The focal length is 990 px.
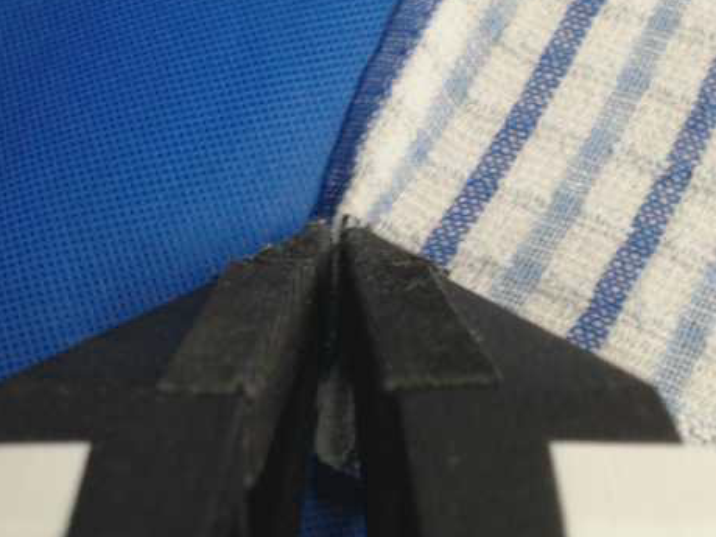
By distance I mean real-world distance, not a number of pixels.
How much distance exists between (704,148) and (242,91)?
0.075 m

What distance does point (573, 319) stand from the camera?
0.136 meters

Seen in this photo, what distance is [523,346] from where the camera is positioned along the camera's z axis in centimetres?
9.8

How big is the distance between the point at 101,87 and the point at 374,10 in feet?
0.152

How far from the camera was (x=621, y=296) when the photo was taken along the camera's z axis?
0.127 m

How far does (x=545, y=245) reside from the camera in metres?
0.155

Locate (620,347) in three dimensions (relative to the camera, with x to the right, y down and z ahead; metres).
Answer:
(0.031, 0.009, 0.119)

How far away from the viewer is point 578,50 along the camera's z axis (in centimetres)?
16.4

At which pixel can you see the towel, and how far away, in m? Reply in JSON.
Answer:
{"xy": [654, 89], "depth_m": 0.162}

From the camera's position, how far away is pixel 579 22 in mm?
166

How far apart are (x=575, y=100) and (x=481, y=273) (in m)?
0.034

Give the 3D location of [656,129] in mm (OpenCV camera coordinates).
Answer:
(48, -22, 160)

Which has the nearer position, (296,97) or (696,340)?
(696,340)

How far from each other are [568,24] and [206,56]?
0.199 feet

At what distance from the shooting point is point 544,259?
15.6 cm

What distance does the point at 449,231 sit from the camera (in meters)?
0.154
